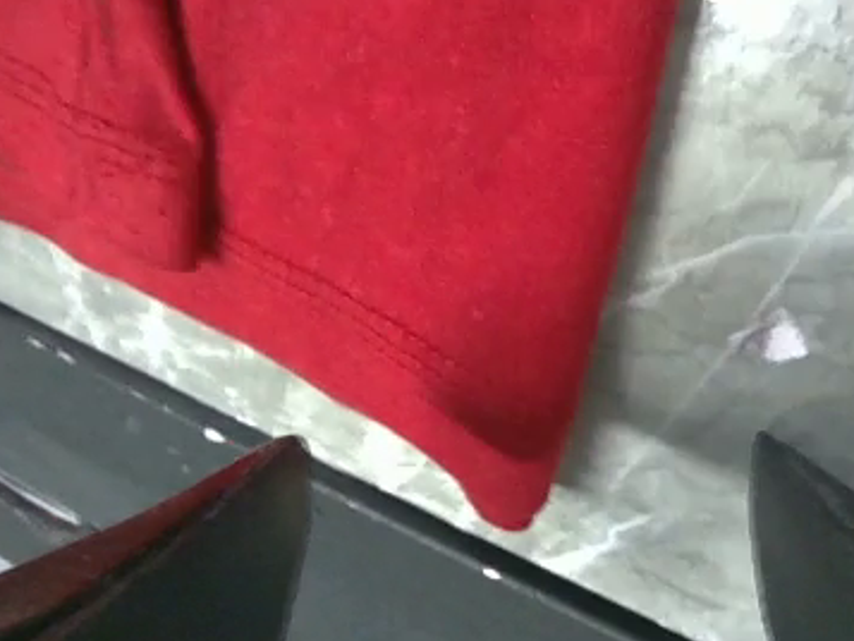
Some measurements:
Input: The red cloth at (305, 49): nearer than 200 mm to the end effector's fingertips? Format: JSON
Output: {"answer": true}
